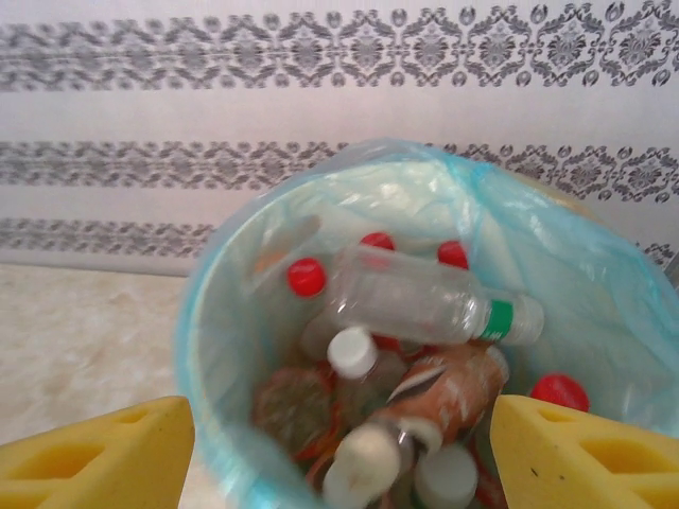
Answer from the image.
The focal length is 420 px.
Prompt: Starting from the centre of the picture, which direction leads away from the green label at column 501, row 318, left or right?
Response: Left.

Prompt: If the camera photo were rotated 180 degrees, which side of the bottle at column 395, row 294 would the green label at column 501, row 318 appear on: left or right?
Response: Left.

